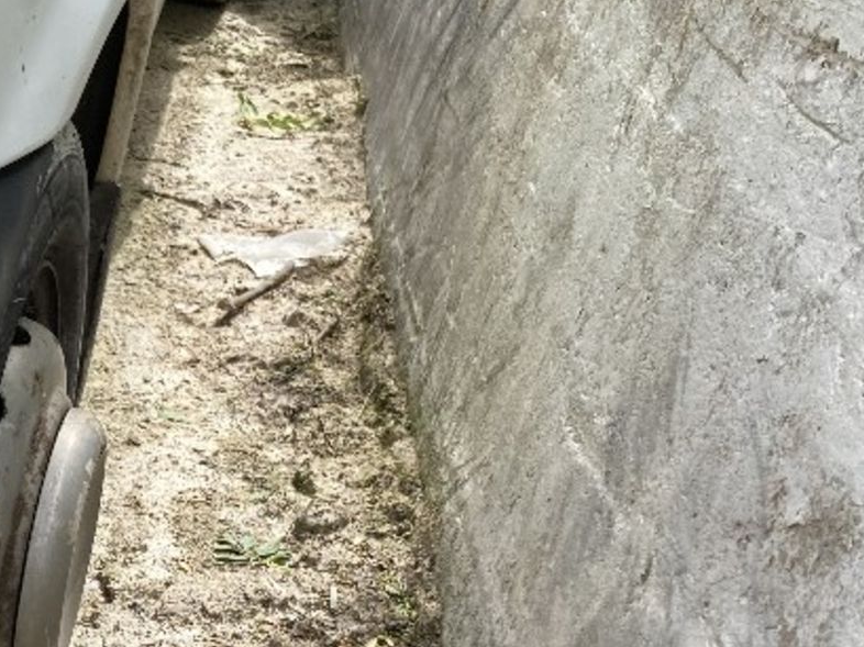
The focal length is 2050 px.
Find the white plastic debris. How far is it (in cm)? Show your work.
Location: (276, 248)
Edge pixels: (202, 248), (345, 248)
Apparent size = 345 - 202 = 143 px
True size ≈ 19.8 cm
Distance from the camera = focal length · true size / apparent size = 2050 · 19.8 / 143 = 283.8 cm
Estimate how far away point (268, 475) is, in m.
2.340
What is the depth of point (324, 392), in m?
2.514
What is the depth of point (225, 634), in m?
2.087
